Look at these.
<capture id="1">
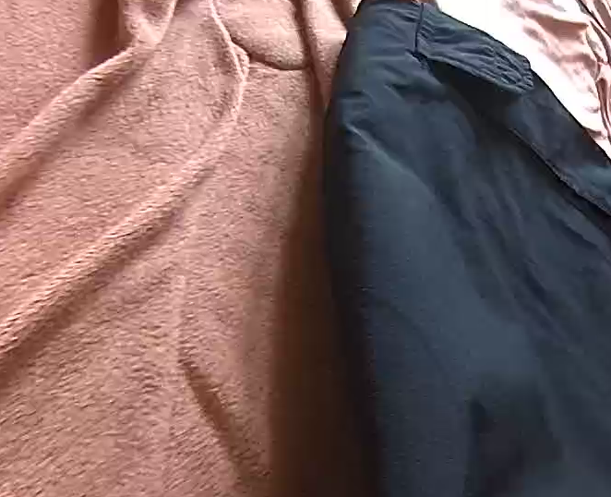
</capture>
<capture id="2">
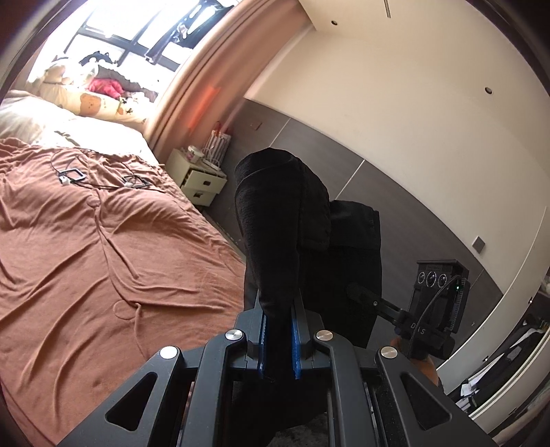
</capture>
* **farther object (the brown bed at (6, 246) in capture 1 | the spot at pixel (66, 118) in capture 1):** The spot at pixel (66, 118) in capture 1
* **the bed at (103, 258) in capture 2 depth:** 37.2 centimetres
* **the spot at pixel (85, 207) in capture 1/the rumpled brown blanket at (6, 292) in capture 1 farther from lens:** The spot at pixel (85, 207) in capture 1
